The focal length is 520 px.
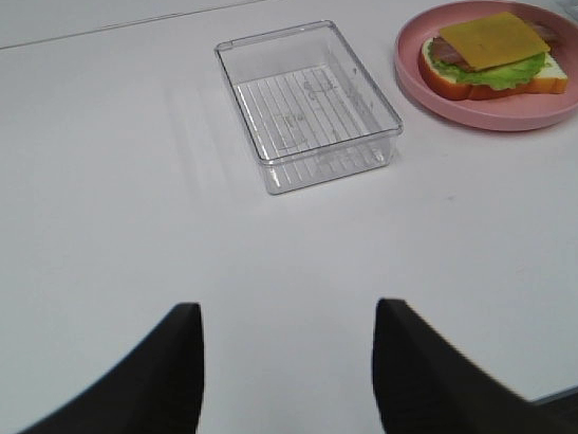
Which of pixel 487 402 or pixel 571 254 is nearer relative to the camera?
pixel 487 402

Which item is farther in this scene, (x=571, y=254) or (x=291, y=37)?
(x=291, y=37)

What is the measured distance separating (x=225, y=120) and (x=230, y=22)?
190mm

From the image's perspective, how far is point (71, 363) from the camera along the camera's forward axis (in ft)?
1.254

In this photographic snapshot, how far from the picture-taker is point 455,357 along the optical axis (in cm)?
9.2

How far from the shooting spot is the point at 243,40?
550 mm

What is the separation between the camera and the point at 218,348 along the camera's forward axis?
0.384m

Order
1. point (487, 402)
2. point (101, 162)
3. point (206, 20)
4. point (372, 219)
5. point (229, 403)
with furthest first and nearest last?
point (206, 20)
point (101, 162)
point (372, 219)
point (229, 403)
point (487, 402)

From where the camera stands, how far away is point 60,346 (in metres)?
0.391

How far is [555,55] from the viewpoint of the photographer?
568 mm

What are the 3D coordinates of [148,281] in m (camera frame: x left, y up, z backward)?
(0.113, -0.052, -0.423)

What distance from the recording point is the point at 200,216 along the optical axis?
464mm

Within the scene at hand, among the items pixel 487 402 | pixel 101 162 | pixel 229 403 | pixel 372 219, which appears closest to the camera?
pixel 487 402

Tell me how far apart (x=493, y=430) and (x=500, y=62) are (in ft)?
1.739

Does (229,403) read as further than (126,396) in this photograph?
Yes

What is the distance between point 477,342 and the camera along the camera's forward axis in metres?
0.380

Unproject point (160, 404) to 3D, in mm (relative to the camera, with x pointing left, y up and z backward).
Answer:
(21, -30, -86)

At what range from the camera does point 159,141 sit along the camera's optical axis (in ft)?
1.731

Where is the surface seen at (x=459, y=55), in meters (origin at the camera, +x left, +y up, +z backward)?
(-0.178, 0.169, -0.545)

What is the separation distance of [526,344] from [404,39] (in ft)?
1.185

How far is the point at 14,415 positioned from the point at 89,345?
0.063m

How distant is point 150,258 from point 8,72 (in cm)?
34.5

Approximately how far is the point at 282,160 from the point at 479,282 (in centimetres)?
18.4
